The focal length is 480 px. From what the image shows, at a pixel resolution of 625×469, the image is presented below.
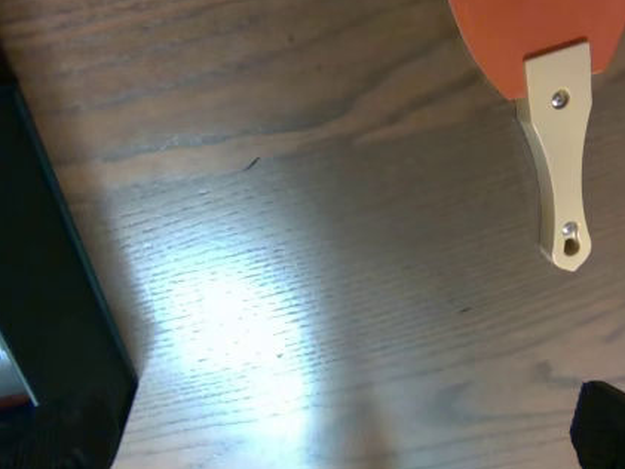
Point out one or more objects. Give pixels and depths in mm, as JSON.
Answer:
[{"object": "spatula", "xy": [557, 143], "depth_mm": 247}]

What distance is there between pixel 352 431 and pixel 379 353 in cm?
6.7

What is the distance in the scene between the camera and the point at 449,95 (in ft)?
0.818

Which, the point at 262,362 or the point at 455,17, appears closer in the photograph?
the point at 455,17

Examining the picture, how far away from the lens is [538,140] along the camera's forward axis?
0.812 feet

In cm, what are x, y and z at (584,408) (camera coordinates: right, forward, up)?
(5.2, 8.8, -3.3)

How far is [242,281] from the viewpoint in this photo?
281 millimetres

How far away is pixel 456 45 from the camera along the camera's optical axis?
0.788 feet

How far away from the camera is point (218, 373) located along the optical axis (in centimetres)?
30.4

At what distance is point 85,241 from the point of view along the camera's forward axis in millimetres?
263

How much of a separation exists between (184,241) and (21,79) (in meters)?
0.106

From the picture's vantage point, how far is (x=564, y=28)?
22.6cm

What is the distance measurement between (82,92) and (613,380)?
1.281 ft

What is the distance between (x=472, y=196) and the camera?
273 millimetres

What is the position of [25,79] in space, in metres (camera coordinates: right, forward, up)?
(-0.132, 0.230, 0.072)

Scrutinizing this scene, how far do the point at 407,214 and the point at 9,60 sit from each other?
208mm

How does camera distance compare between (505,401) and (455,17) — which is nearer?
(455,17)

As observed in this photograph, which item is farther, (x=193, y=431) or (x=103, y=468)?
(x=193, y=431)
